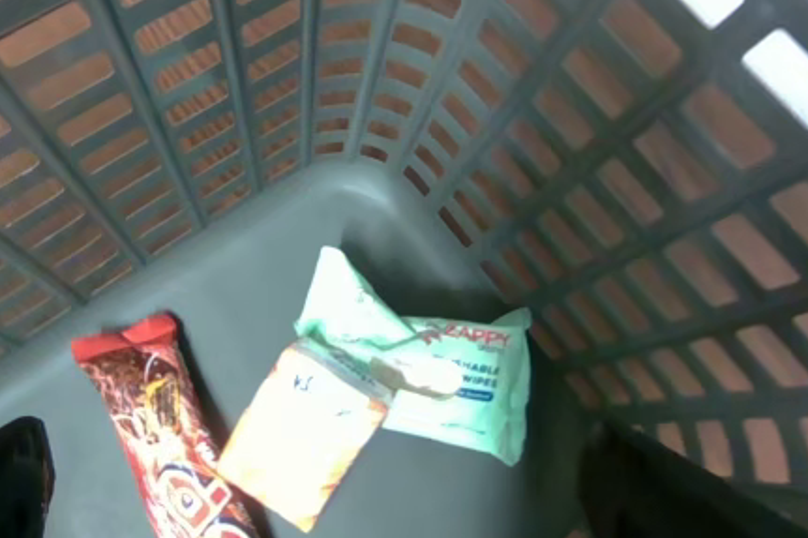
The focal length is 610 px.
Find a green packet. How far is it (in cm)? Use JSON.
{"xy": [475, 420], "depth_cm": 29.2}
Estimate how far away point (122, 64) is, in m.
0.188
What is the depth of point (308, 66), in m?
0.260
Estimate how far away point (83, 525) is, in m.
0.296
